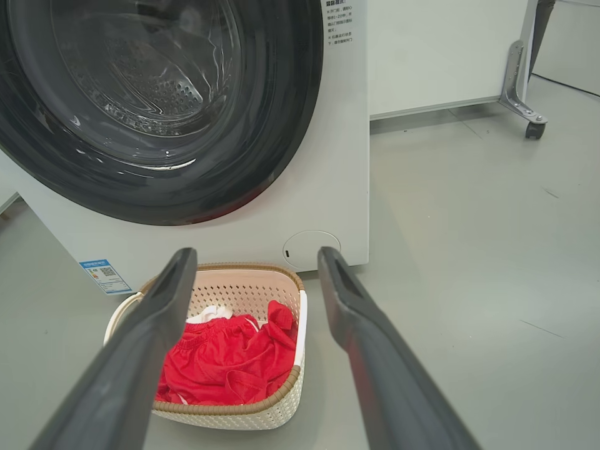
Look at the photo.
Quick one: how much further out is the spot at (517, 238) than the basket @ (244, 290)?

With the basket @ (244, 290) set to zero depth, the spot at (517, 238) sits at 5.2in.

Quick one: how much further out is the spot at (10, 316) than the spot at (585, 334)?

With the spot at (585, 334) set to zero depth, the spot at (10, 316) sits at 9.2in.

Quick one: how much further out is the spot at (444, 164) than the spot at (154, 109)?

With the spot at (154, 109) set to zero depth, the spot at (444, 164) sits at 18.5in.

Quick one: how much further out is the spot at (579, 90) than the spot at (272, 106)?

With the spot at (272, 106) set to zero depth, the spot at (579, 90) sits at 30.1in.

